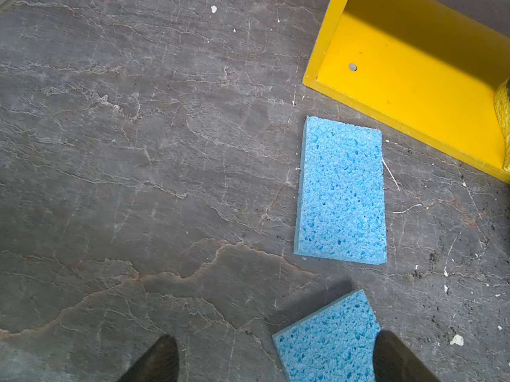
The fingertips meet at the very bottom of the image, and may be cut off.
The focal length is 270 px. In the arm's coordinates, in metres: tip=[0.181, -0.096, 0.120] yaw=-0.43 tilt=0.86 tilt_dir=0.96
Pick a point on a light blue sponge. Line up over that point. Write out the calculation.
Light blue sponge: at (340, 215)
Spot straight below the gripper: (241, 334)
Gap right in the picture: about 0.079 m
Gap up in the picture: about 0.086 m
Picture right, in the arm's axes = (cos(yaw), sin(yaw)) = (cos(-0.43), sin(-0.43)) = (0.909, -0.417)
Picture up, in the arm's axes = (-sin(yaw), cos(yaw)) = (0.417, 0.909)
Move = gap right * picture right + gap up * picture up = 0.079 * (0.909, -0.417) + 0.086 * (0.417, 0.909) = (0.108, 0.045) m
New position = tip + move = (0.181, -0.096) + (0.108, 0.045) = (0.289, -0.051) m
Distance to move = sqrt(0.108^2 + 0.045^2) = 0.117 m
Lined up before moving (within 0.02 m)? 0.117 >= 0.02, so no
